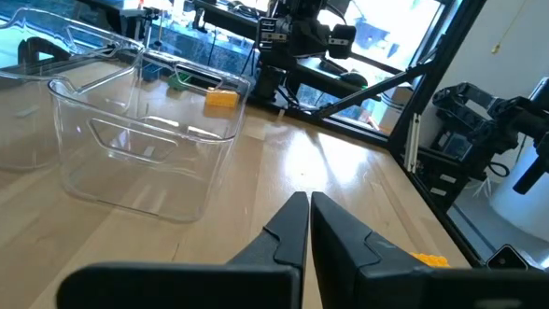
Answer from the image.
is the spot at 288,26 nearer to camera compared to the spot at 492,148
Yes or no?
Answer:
Yes
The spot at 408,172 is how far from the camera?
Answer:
About 69.0 centimetres
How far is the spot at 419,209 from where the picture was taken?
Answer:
About 53.9 centimetres
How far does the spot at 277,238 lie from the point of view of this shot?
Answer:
About 6.9 centimetres
